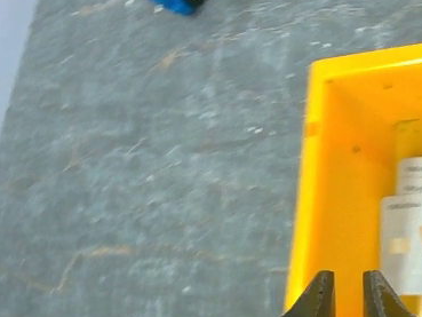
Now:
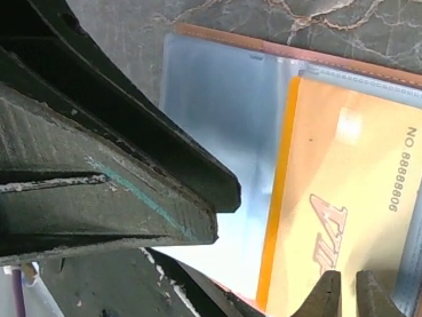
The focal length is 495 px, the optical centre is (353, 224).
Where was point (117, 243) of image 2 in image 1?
out of view
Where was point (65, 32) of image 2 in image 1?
moved
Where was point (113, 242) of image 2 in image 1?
out of view
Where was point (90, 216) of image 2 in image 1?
out of view
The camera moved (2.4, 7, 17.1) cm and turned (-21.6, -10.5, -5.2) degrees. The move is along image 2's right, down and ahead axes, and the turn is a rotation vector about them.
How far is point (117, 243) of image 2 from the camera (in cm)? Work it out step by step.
In image 1: out of view, so can't triangulate
Depth ≈ 15.3 cm
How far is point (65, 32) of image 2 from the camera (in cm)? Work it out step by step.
In image 1: it moved, so can't triangulate
Depth ≈ 15.8 cm
